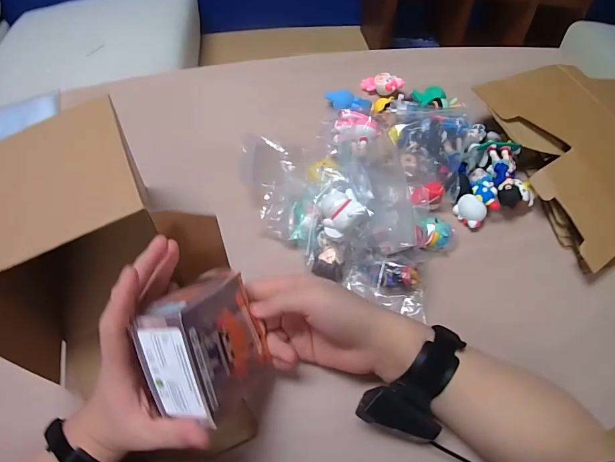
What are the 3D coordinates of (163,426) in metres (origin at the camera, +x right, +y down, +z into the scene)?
(-0.094, 0.132, 0.239)

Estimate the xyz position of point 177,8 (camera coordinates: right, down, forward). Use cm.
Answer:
(-53.3, -87.3, 141.1)

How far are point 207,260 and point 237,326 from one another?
0.241 ft

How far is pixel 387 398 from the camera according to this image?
0.312 metres

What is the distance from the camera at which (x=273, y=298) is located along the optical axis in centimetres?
33.2

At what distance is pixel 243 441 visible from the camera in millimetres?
336

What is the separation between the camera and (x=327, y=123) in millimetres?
531

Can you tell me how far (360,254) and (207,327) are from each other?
0.665ft

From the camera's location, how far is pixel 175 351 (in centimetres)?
23.4

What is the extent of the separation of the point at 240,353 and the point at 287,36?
186.0 cm

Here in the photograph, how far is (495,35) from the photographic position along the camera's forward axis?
1.626 meters

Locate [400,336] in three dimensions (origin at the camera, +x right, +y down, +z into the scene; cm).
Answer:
(7.3, 8.6, 31.6)

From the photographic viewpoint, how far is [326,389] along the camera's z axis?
1.214ft

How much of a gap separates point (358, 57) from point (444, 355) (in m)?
0.577

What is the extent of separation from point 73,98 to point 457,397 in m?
0.630

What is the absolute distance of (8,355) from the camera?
0.262 meters

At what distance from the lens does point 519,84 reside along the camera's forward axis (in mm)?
512
